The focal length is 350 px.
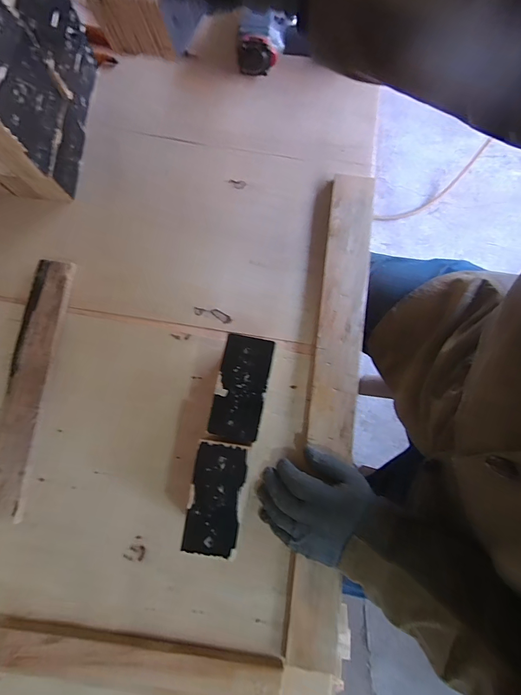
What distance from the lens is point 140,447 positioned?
480 mm

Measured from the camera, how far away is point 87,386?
0.486 meters

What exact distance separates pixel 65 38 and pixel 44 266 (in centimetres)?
30.3

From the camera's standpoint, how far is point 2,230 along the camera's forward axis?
1.734 feet

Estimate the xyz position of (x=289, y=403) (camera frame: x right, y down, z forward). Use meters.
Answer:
(0.040, 0.077, 0.488)

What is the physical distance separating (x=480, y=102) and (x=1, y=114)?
487 millimetres

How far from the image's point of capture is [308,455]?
44.3cm

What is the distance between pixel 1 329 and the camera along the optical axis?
50.9 cm

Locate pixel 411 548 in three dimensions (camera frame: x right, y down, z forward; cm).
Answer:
(16.5, 21.9, 38.6)

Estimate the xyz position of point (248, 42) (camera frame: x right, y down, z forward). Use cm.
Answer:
(-1.7, -44.8, 51.9)

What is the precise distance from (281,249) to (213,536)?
0.393 metres

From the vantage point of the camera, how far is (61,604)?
450 millimetres

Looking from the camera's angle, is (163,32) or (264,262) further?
(264,262)

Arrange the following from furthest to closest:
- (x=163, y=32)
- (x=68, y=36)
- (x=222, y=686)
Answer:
1. (x=68, y=36)
2. (x=222, y=686)
3. (x=163, y=32)

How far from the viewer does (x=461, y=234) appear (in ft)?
3.956

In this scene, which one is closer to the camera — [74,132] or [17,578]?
[17,578]

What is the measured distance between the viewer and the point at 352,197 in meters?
0.530

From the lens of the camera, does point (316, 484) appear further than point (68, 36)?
No

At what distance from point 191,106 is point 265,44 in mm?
141

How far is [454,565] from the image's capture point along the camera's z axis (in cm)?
37.4

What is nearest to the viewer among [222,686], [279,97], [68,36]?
[222,686]

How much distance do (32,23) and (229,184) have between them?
282mm

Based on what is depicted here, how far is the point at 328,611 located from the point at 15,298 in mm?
596
